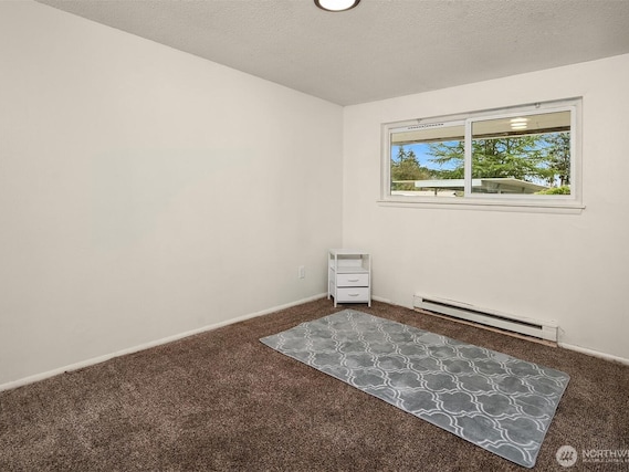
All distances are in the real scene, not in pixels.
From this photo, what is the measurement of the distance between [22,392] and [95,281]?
761 mm

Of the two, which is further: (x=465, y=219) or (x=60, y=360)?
(x=465, y=219)

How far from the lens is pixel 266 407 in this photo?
2.07 meters

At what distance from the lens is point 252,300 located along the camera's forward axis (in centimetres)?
363

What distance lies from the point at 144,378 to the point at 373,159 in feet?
10.5

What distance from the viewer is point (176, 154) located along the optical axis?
9.61 feet

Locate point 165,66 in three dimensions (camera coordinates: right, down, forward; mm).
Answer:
(-1152, -1304, 2802)

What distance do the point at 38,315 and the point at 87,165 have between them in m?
1.02

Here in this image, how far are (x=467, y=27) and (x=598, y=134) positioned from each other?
4.67 feet

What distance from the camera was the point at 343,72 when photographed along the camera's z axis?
10.8ft

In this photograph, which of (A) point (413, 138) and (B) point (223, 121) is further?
(A) point (413, 138)

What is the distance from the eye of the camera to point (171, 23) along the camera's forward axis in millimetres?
2421

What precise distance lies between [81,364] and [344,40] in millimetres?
2928

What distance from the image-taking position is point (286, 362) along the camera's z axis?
2.65m

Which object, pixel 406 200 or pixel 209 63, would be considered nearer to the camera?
pixel 209 63

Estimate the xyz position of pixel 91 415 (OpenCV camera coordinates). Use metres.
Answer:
(-1.22, 0.98, 1.97)

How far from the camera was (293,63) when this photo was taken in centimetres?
310

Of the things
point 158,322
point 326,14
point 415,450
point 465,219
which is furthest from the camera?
point 465,219

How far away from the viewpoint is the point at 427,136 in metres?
4.01

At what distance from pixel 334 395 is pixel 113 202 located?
200 centimetres

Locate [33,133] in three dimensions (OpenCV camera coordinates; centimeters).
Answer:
(-173, -63, 221)

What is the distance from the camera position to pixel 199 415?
1986mm

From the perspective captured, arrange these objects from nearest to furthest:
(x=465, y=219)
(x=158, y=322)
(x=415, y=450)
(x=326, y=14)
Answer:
1. (x=415, y=450)
2. (x=326, y=14)
3. (x=158, y=322)
4. (x=465, y=219)
